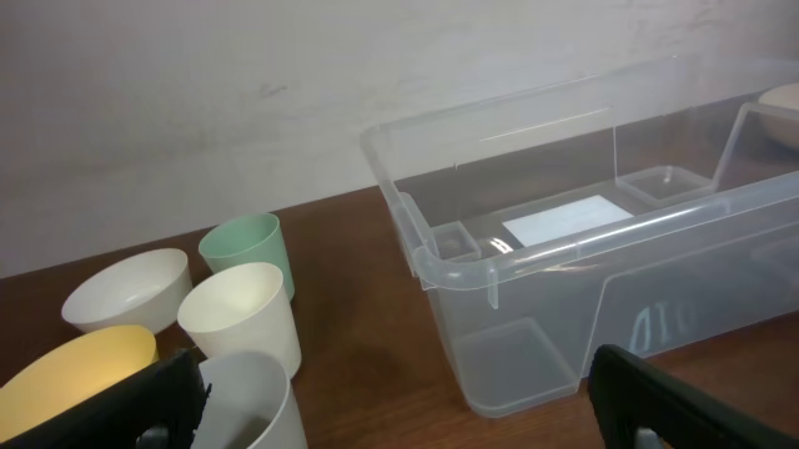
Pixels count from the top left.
Input: Looking at this photo, what's the depth of the white bowl at x=142, y=306?
A: 38.0 centimetres B: 80.2 centimetres
Output: A
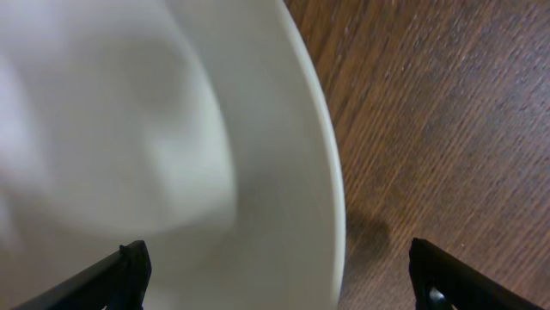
Input: Looking at this photo, what's the depth of the white bowl at x=168, y=150?
A: 41.9 centimetres B: 22.7 centimetres C: 12.3 centimetres
Output: C
